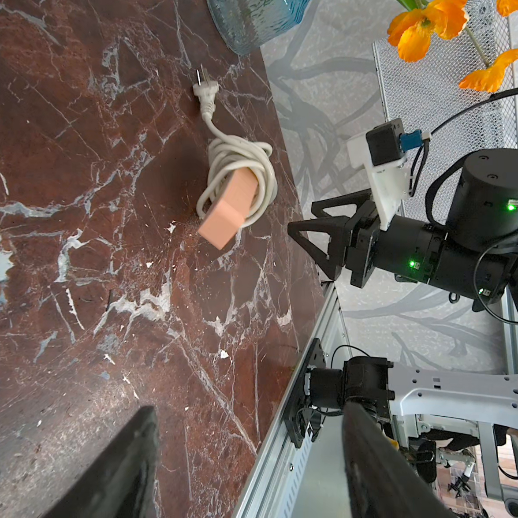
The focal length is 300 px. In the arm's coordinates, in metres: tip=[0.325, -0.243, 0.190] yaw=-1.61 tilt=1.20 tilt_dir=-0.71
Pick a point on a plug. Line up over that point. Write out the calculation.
Plug: pixel (206, 87)
Going straight down, the gripper lands at: (9, 395)
Gap right in the image ≈ 0.129 m
Gap up in the image ≈ 0.339 m
Image right, in the arm's axes = (cos(yaw), sin(yaw)) = (cos(-1.61), sin(-1.61)) = (-0.039, -0.999)
Image up, in the arm's axes = (-sin(yaw), cos(yaw)) = (0.999, -0.039)
Move = gap right × image right + gap up × image up = 0.129 × (-0.039, -0.999) + 0.339 × (0.999, -0.039) = (0.334, -0.142) m
Goal = tip + move = (0.325, -0.243) + (0.334, -0.142) = (0.659, -0.385) m
Distance to move = √(0.334² + (-0.142)²) = 0.363 m
Lined up already (within 0.02 m)? 0.363 ≥ 0.02, so no
